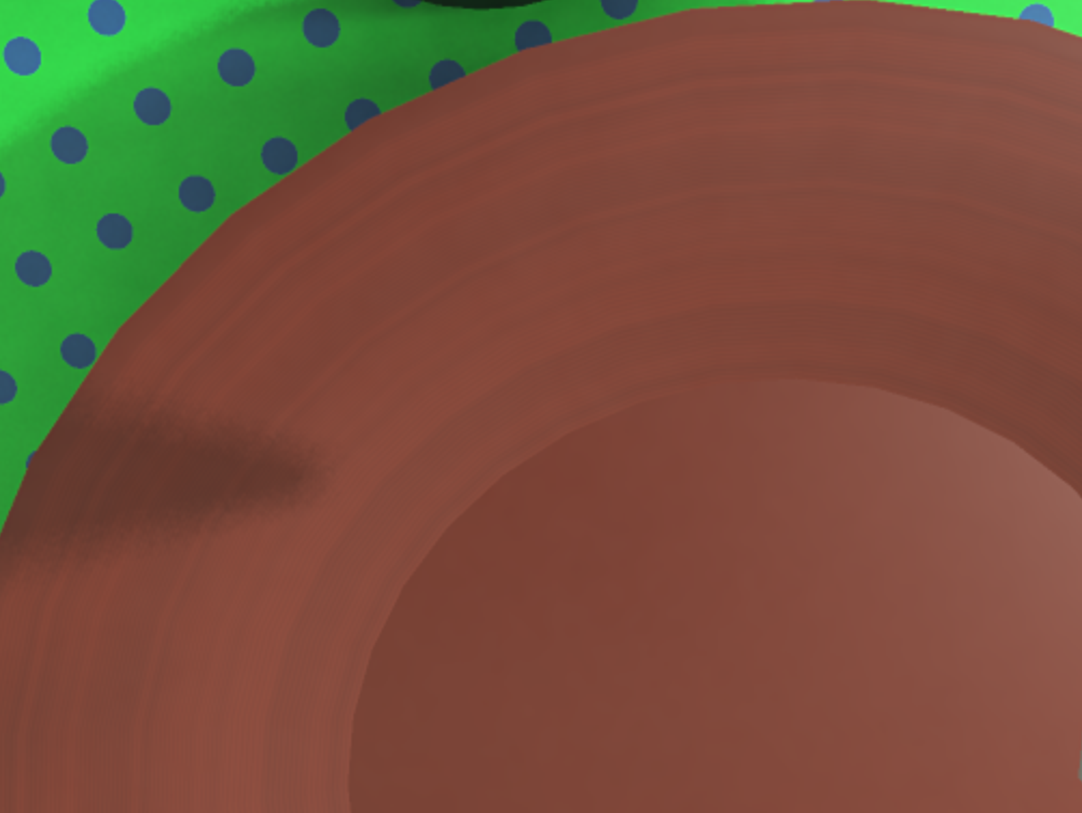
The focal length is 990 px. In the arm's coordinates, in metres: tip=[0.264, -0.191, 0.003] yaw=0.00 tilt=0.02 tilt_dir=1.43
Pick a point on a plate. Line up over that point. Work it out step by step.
Plate: pixel (630, 527)
Going straight down, the gripper lands at: (549, 526)
Error right in the picture: about 0.012 m
Error up in the picture: about 0.000 m
Picture right, in the arm's axes = (cos(yaw), sin(yaw)) = (cos(0.00), sin(0.00)) = (1.000, 0.000)
Picture up, in the arm's axes = (-sin(yaw), cos(yaw)) = (0.000, 1.000)
Move = error right * picture right + error up * picture up = 0.012 * (1.000, 0.000) + 0.000 * (0.000, 1.000) = (0.012, 0.000) m
Target = tip + move = (0.264, -0.191) + (0.012, 0.000) = (0.276, -0.191) m
Distance to move = sqrt(0.012^2 + 0.000^2) = 0.012 m
Lined up before moving (within 0.02 m)? 0.012 < 0.02, so yes
